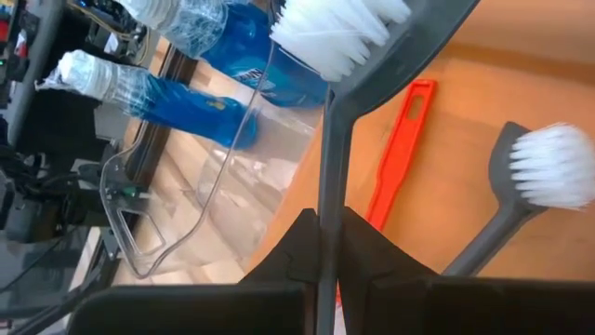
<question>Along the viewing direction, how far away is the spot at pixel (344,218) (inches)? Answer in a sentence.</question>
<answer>That's 3.6 inches.</answer>
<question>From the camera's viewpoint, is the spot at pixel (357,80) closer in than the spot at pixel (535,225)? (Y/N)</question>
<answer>Y</answer>
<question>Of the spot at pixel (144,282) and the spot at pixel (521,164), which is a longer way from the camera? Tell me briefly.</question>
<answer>Farther: the spot at pixel (144,282)</answer>
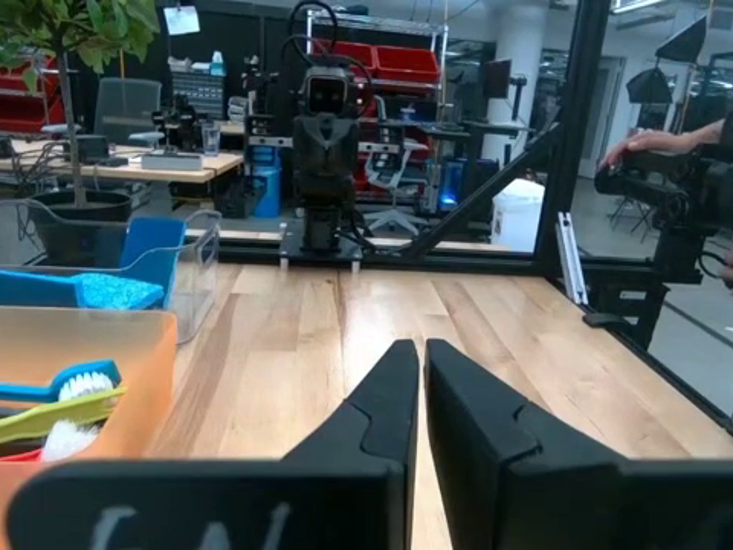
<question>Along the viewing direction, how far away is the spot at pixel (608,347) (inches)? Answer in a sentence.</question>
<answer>That's 22.4 inches.</answer>
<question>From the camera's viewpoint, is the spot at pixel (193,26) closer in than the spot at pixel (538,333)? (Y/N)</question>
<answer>N</answer>
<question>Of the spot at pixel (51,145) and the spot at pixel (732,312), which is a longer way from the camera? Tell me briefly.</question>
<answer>Farther: the spot at pixel (732,312)</answer>
